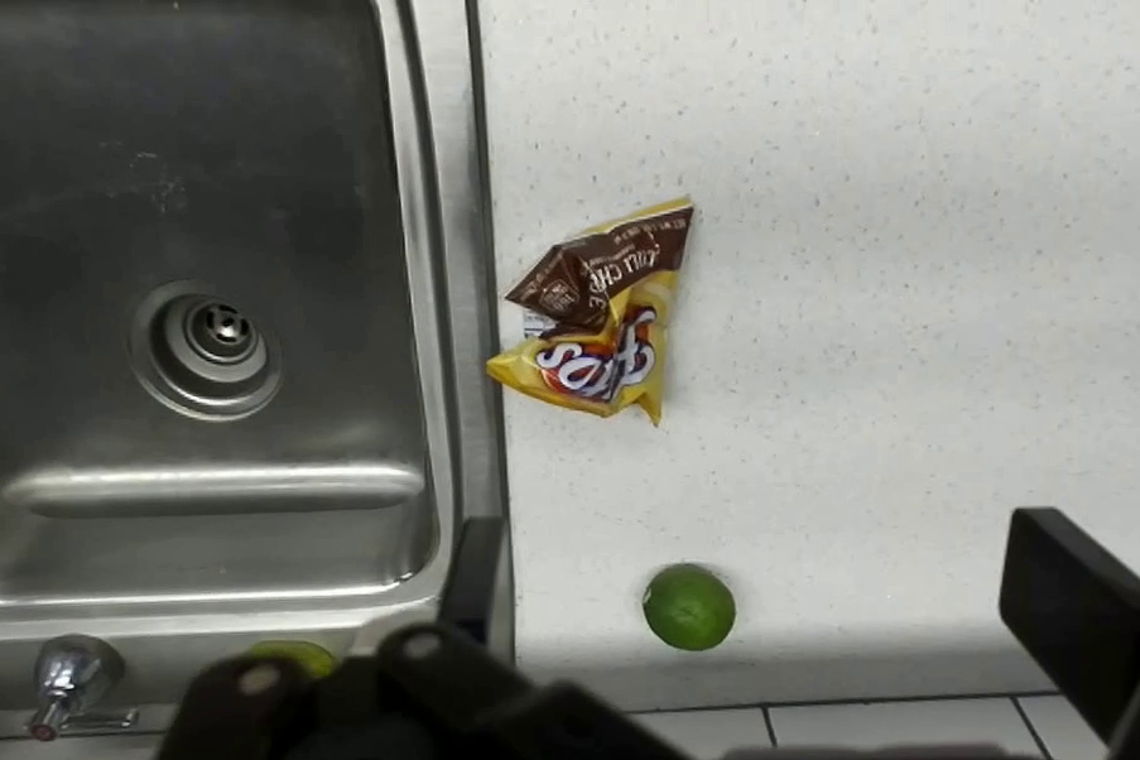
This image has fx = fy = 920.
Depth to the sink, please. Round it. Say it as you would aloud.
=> twenty-five inches
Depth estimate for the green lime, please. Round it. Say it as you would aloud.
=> twenty-five inches
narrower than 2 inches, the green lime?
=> nope
